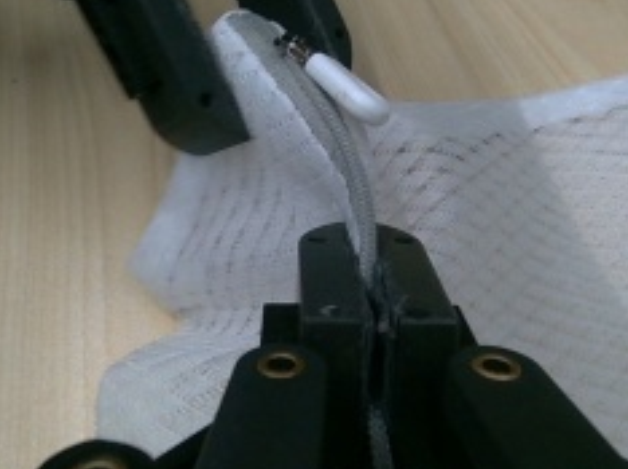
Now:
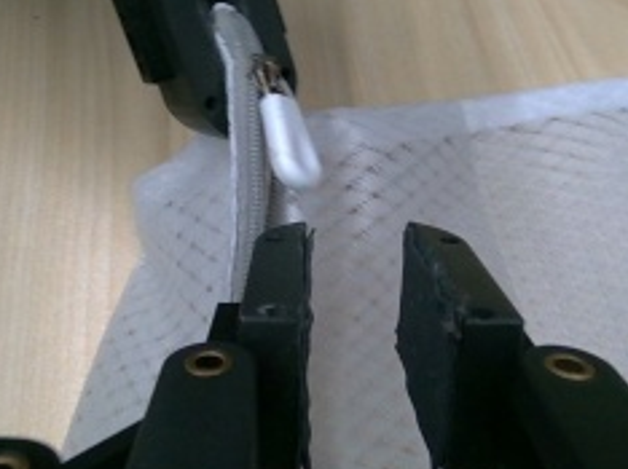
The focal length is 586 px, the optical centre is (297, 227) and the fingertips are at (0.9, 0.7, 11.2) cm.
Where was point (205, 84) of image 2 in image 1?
[196, 80]
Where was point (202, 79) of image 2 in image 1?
[193, 75]
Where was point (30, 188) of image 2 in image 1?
[16, 243]
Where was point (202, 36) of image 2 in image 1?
[186, 31]
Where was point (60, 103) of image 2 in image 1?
[43, 156]
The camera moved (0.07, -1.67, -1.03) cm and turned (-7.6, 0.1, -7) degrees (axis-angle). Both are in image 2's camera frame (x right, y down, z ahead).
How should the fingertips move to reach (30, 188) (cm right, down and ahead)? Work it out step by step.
In image 1: (16, 243)
Lens distortion: small
Corrected for the turn = (16, 243) rotated by (7.6, -0.1, 7) degrees = (17, 130)
Shift in y = 130 - 188 = -58 px
Pixels from centre = 130 - 227 = -97 px
Depth = (focal length · move down - pixels from centre · move ahead) / shift = (586 · (-1.67) - (-97) · (-1.03)) / (-58) = (-978.62 - 99.91) / (-58) = -1078.53 / (-58) = 18.6 cm
Right of the camera = (x - centre x) · depth / focal length = (30 - 297) · 18.6 / 586 = -8.5 cm
Down from the camera = (y - centre y) · depth / focal length = (188 - 227) · 18.6 / 586 = -1.2 cm
Offset = (right, down, depth) - fingertips = (-8.5, -1.2, 18.6) - (0.9, 0.7, 11.2) = (-9.4, -1.9, 7.4) cm
If I closed now, would that point be between the fingertips? no
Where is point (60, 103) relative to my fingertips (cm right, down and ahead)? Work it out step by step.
In image 1: (43, 156)
Lens distortion: small
Corrected for the turn = (43, 156) rotated by (7.6, -0.1, 7) degrees = (50, 44)
Shift in y = 44 - 103 = -59 px
Pixels from centre = 44 - 227 = -183 px
Depth = (focal length · move down - pixels from centre · move ahead) / shift = (586 · (-1.67) - (-183) · (-1.03)) / (-59) = (-978.62 - 188.49) / (-59) = -1167.11 / (-59) = 19.8 cm
Right of the camera = (x - centre x) · depth / focal length = (60 - 297) · 19.8 / 586 = -8.0 cm
Down from the camera = (y - centre y) · depth / focal length = (103 - 227) · 19.8 / 586 = -4.2 cm
Offset = (right, down, depth) - fingertips = (-8.0, -4.2, 19.8) - (0.9, 0.7, 11.2) = (-8.9, -4.9, 8.6) cm
If I closed now, would that point be between the fingertips? no
